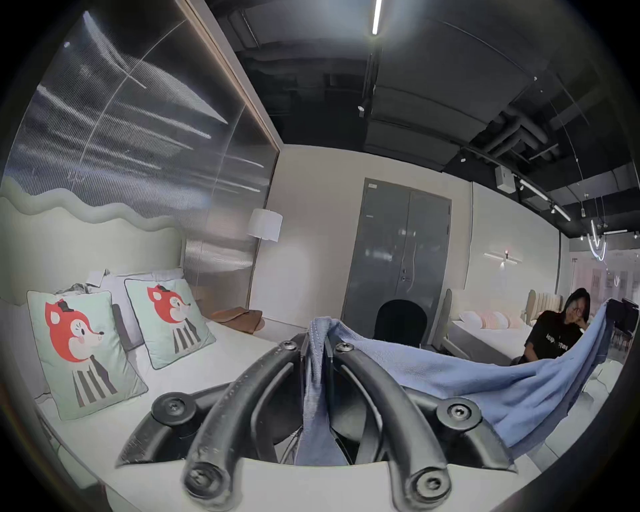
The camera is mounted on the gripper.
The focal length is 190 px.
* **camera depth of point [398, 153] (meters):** 2.44
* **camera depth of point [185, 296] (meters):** 0.83
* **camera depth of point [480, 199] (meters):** 2.40
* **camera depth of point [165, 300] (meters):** 0.68
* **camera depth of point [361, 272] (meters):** 2.60
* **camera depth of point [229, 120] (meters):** 1.40
